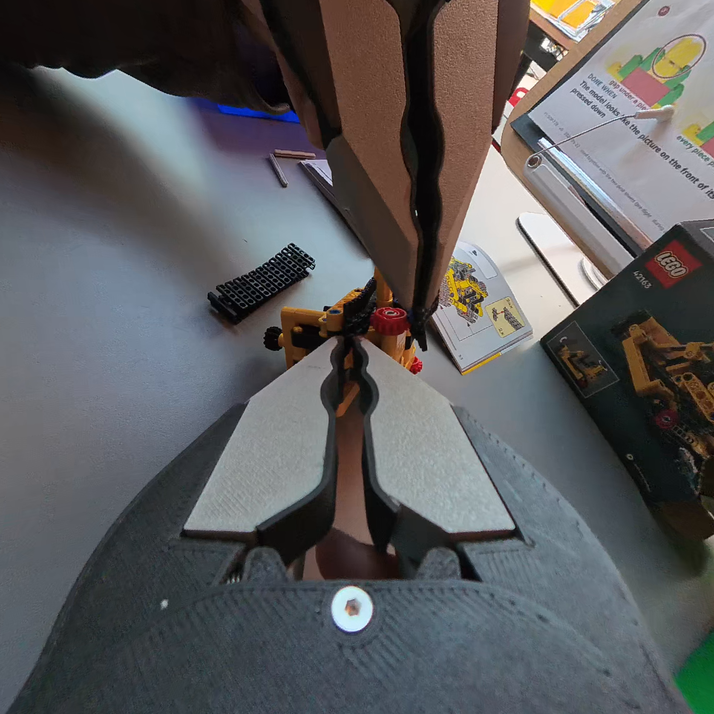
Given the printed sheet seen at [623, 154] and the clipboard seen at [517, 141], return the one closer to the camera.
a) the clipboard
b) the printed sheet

b) the printed sheet

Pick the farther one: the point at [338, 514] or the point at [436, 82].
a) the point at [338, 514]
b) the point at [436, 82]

a) the point at [338, 514]

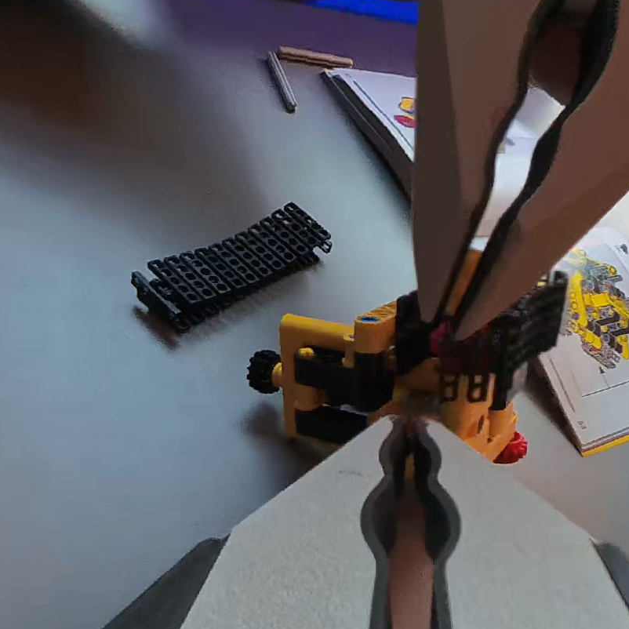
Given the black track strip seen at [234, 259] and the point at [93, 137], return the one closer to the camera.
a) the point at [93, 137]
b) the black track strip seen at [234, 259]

b) the black track strip seen at [234, 259]

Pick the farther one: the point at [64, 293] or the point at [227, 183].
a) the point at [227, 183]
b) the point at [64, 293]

a) the point at [227, 183]

